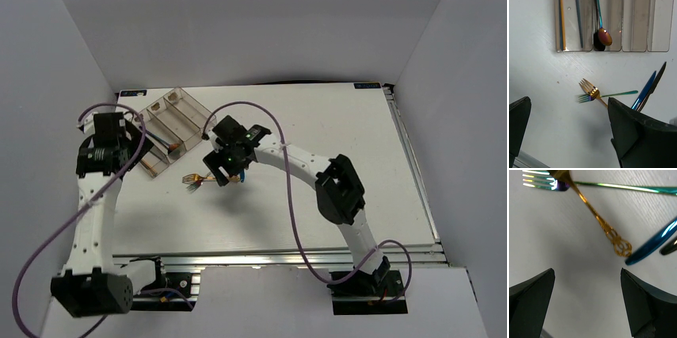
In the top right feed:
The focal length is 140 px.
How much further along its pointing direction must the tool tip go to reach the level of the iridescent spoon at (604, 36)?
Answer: 9.7 inches in the pointing direction.
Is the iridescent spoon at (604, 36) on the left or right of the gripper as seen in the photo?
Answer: I'm going with right.
